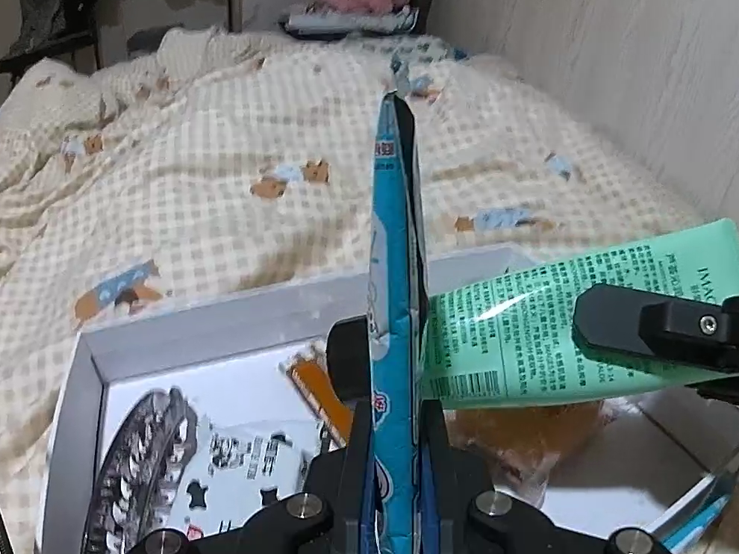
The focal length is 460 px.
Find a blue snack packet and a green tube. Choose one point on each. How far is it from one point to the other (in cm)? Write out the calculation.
Blue snack packet: pixel (398, 251), depth ≈ 8.7 cm
Green tube: pixel (499, 339), depth ≈ 13.2 cm
Gap across the image ≈ 3.6 cm
Depth gap = 13.2 − 8.7 = 4.5 cm
Distance = √(gap across the image² + depth gap²) = √(3.6² + 4.5²) = 5.8 cm
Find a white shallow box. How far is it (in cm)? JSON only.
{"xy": [652, 467], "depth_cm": 17.6}
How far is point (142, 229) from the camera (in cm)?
31.7
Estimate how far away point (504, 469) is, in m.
0.167
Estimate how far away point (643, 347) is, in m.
0.111
